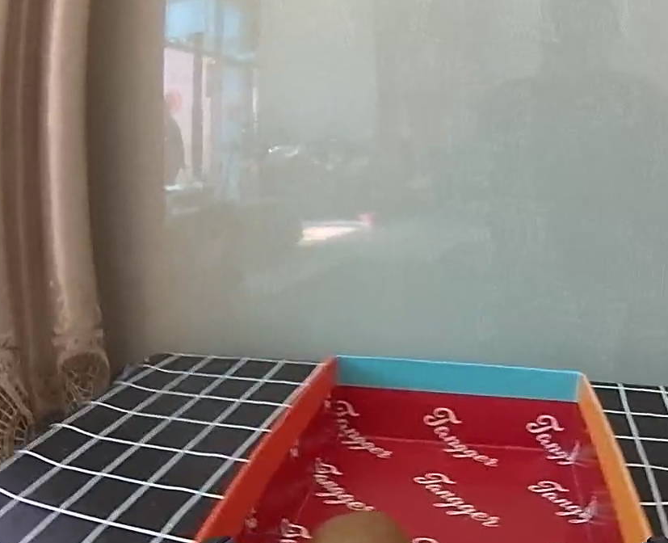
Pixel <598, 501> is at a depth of 0.27 m.
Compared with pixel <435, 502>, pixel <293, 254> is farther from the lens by 0.29 m.
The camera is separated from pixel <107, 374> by 0.65 m.
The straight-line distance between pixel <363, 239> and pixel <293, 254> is 0.07 m.
